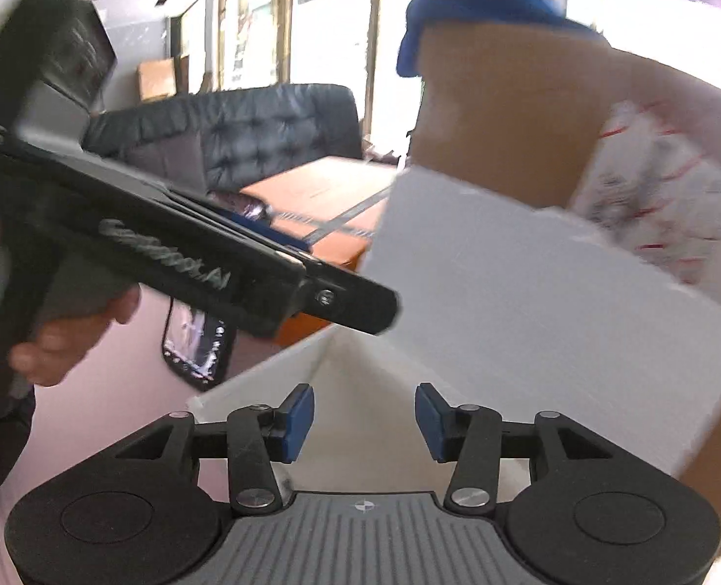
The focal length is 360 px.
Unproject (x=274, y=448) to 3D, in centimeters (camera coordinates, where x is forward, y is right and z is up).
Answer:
(8.7, -2.3, -4.1)

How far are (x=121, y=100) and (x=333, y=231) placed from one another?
5206mm

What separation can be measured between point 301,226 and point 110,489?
255 mm

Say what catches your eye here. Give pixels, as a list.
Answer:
- foam box (353,398)

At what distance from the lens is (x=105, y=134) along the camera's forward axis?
1.139 m

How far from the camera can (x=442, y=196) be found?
0.715 feet

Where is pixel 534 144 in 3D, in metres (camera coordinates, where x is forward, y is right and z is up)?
(0.226, 0.124, 0.108)

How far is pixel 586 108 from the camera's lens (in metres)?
0.185

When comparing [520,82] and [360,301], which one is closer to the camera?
[360,301]

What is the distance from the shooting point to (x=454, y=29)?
0.234 metres

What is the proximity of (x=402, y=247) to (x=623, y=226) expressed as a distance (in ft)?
0.496

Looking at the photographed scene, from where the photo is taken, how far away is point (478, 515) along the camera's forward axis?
5.1 cm

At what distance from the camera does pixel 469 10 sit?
0.209 m

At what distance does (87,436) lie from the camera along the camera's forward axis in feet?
0.693

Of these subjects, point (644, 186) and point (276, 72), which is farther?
point (276, 72)

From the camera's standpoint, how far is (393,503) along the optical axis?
2.15 inches

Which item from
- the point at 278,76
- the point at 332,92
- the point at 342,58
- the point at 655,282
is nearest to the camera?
the point at 655,282

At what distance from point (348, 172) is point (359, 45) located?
274.3 cm
